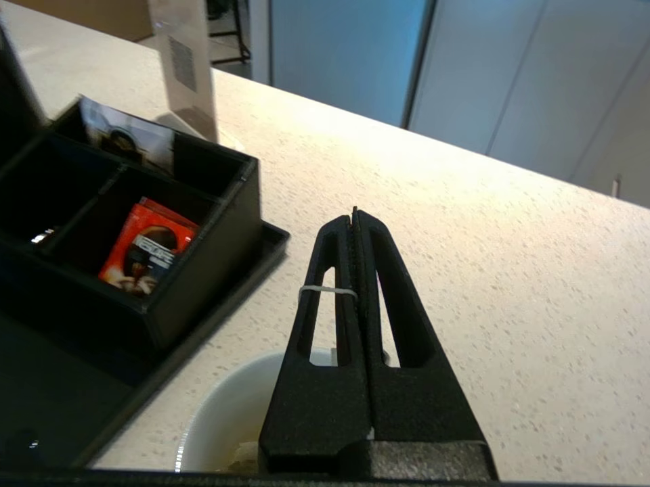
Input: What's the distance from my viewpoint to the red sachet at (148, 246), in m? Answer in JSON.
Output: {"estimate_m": 0.283}
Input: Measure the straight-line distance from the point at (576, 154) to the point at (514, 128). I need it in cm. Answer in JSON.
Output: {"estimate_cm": 20.1}
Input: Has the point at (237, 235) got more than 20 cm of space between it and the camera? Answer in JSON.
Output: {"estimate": true}
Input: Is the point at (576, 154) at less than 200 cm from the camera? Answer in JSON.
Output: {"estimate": true}
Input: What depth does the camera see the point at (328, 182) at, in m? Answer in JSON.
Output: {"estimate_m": 0.419}
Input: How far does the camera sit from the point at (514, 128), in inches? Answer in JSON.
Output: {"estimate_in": 55.7}
